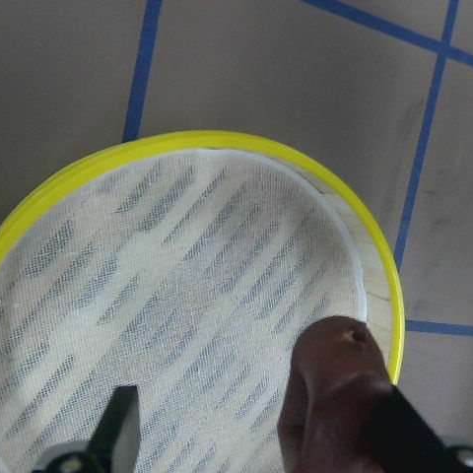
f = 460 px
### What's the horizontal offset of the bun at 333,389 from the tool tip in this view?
2.1 cm to the right or so.

